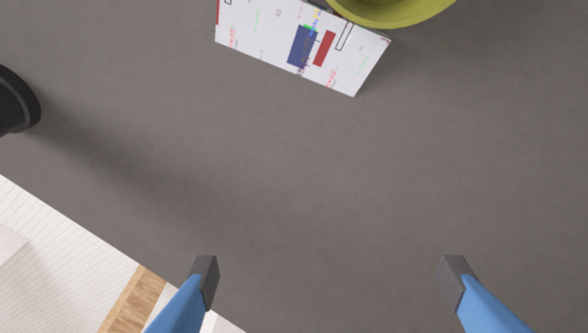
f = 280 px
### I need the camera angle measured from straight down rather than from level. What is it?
36°.

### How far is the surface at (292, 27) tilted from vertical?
68°.

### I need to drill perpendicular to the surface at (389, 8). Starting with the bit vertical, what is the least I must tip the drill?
82°.

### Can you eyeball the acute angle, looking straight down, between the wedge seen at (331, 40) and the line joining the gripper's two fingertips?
22°.

